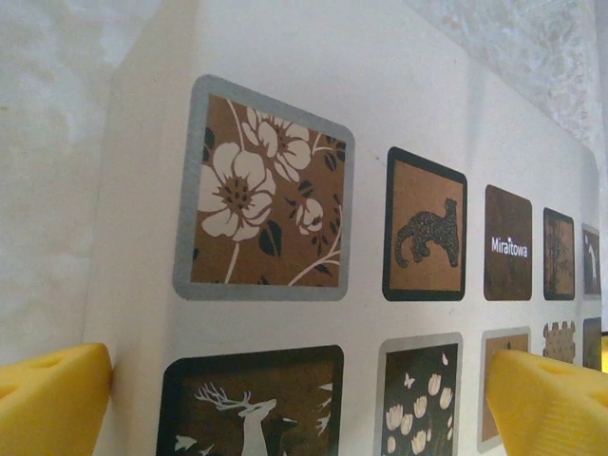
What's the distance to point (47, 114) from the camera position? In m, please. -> 0.122
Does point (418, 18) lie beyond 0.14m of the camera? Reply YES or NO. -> NO.
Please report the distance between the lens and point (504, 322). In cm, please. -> 13.3
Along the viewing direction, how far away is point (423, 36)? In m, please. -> 0.107
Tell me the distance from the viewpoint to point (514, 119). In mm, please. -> 143
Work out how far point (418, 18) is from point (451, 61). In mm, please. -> 19
